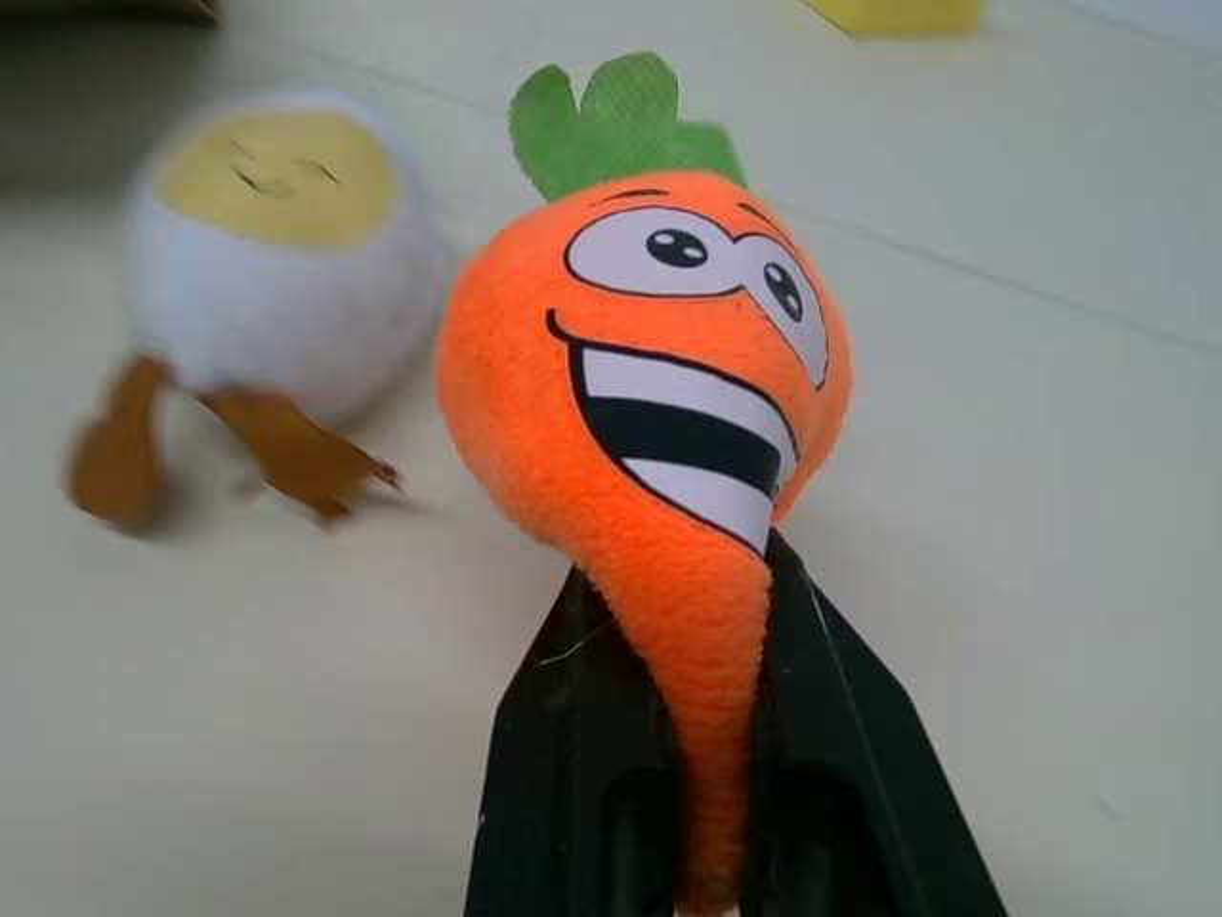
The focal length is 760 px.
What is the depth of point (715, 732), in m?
0.06
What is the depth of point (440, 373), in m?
0.10
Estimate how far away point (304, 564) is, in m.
0.15
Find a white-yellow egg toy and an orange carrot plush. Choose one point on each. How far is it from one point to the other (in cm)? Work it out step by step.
White-yellow egg toy: pixel (291, 266), depth ~ 15.5 cm
Orange carrot plush: pixel (642, 367), depth ~ 7.8 cm
Gap across the image ~ 7.5 cm
Depth gap = 15.5 - 7.8 = 7.7 cm
Straight-line distance = sqrt(gap across the image**2 + depth gap**2) = sqrt(7.5**2 + 7.7**2) = 10.7 cm
